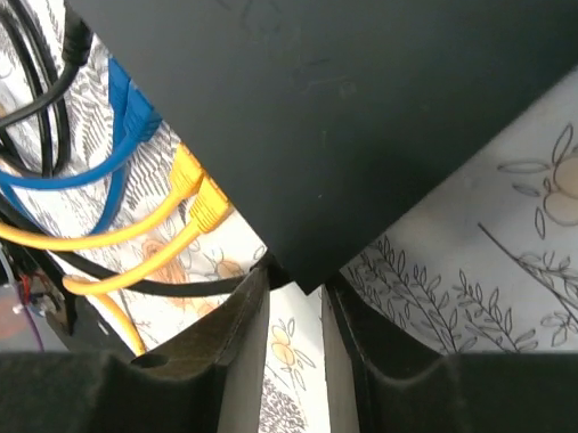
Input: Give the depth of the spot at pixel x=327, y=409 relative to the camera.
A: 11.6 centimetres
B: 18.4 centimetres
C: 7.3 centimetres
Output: B
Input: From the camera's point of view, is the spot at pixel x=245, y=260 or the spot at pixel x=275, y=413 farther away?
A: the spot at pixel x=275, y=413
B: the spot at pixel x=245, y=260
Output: A
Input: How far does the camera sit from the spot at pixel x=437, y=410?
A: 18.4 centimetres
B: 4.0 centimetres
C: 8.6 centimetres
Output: B
